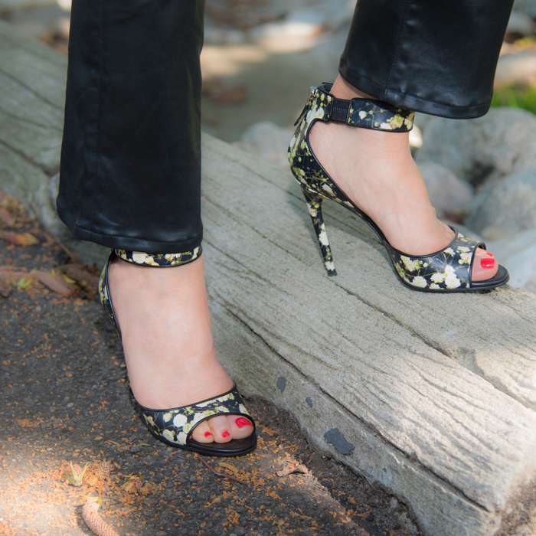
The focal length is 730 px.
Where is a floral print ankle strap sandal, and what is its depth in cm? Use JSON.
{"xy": [325, 187], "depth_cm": 66.5}
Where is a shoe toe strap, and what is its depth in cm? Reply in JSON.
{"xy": [193, 416], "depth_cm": 59.8}
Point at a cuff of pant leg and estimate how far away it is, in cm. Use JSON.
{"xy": [412, 99], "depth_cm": 56.9}
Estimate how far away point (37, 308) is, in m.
0.763
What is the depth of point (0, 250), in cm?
86.3
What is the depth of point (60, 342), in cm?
72.2
